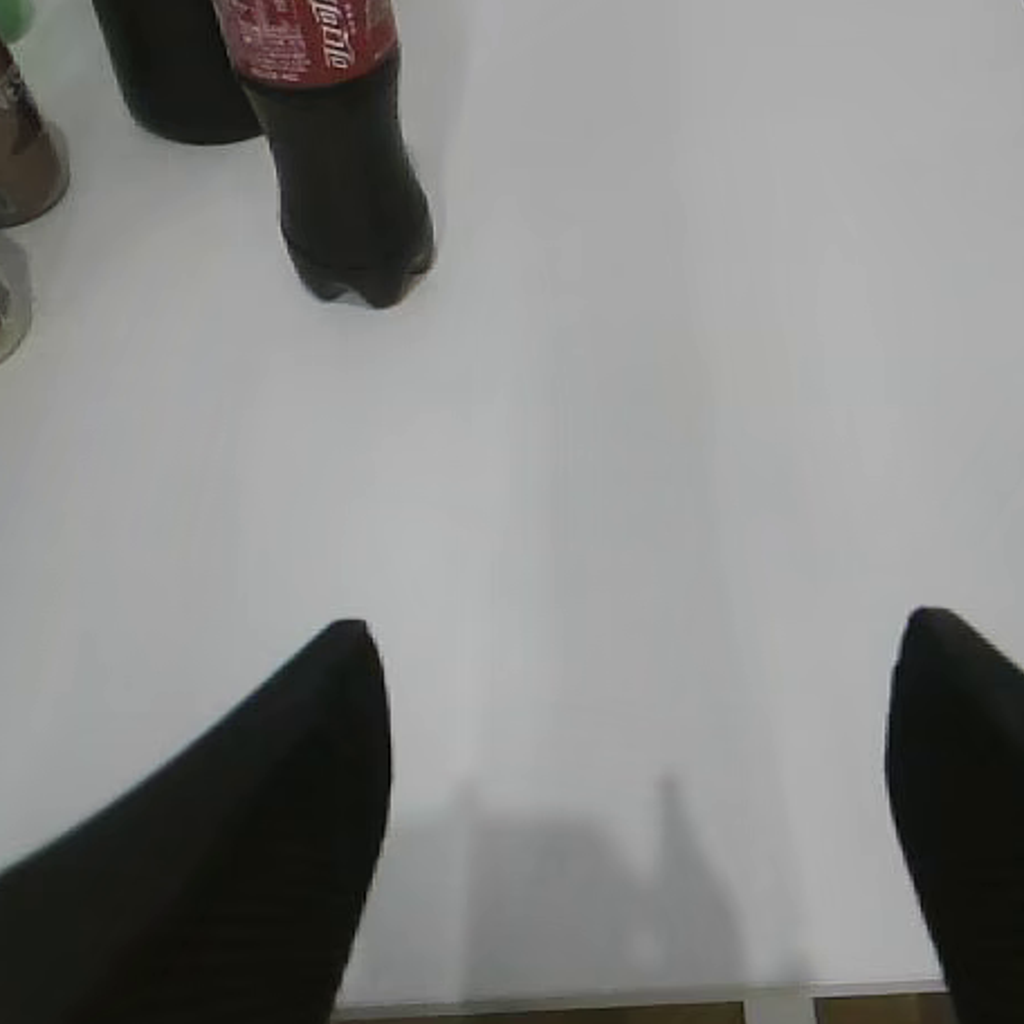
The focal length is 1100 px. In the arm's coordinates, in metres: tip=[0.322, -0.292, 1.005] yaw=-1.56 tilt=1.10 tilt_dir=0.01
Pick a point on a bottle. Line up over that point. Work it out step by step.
Bottle: at (311, 41)
Spot straight below the gripper: below the picture
Gap right in the picture ≈ -0.106 m
Gap up in the picture ≈ 0.287 m
Picture right, in the arm's axes = (cos(yaw), sin(yaw)) = (cos(-1.56), sin(-1.56)) = (0.011, -1.000)
Picture up, in the arm's axes = (-sin(yaw), cos(yaw)) = (1.000, 0.011)
Move = gap right × picture right + gap up × picture up = -0.106 × (0.011, -1.000) + 0.287 × (1.000, 0.011) = (0.286, 0.109) m
Goal = tip + move = (0.322, -0.292) + (0.286, 0.109) = (0.608, -0.183) m
Length of the move = √(0.286² + 0.109²) = 0.306 m
Lined up before moving (within 0.02 m)? 0.306 ≥ 0.02, so no
